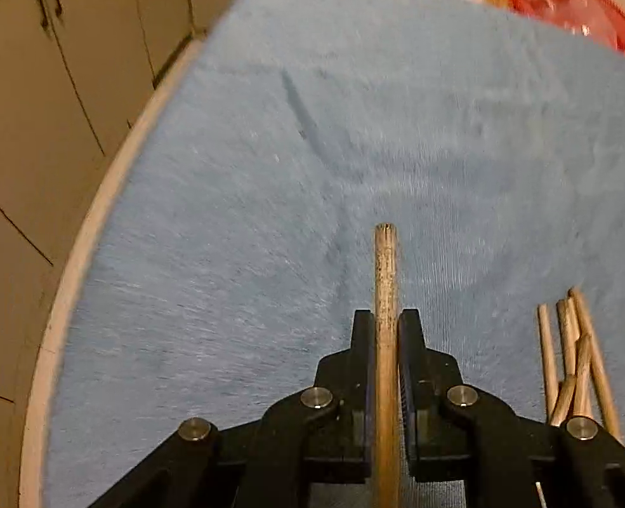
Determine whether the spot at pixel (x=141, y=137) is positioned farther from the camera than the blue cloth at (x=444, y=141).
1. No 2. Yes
2.
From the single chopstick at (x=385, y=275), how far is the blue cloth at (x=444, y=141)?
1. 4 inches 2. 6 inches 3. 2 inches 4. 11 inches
2.
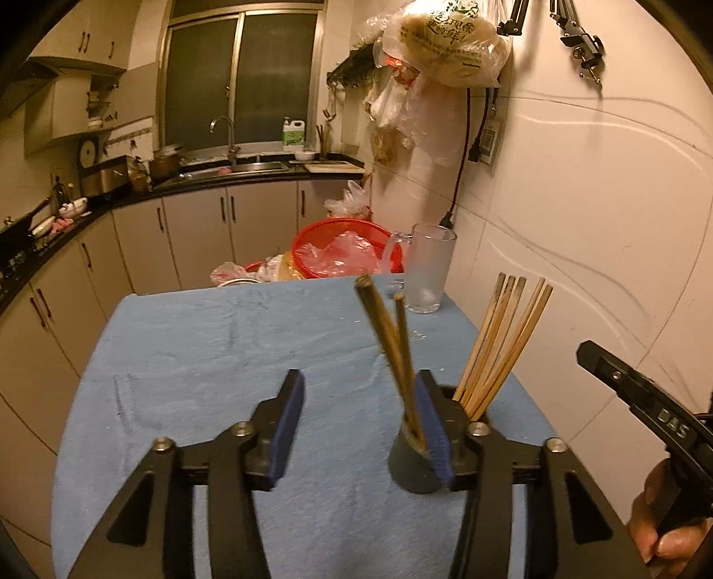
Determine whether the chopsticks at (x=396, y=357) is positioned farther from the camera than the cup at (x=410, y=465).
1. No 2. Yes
1.
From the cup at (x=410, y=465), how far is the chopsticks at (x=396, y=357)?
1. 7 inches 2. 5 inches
2.
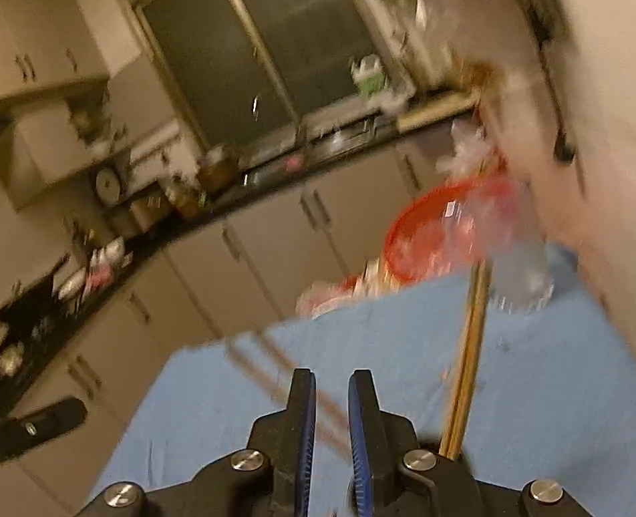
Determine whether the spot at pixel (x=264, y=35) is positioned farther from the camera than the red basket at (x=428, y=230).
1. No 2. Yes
2.
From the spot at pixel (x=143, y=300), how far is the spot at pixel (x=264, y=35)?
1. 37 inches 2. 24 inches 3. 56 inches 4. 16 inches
3.
